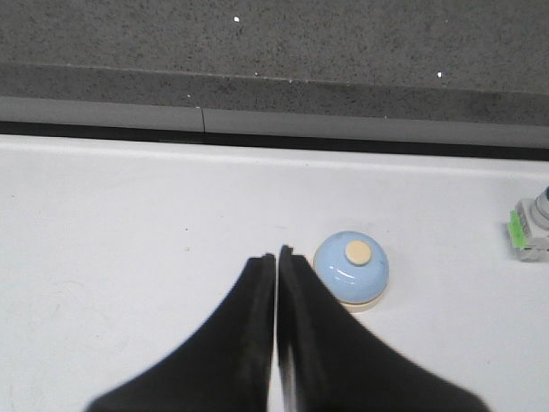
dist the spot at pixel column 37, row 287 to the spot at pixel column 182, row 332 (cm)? 12.3
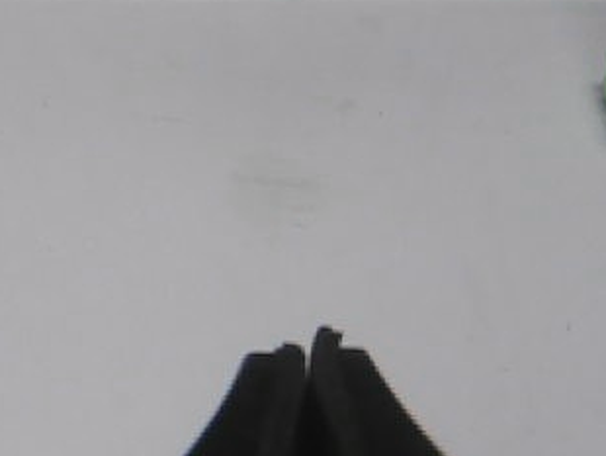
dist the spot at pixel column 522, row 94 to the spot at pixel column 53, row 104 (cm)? 21.4
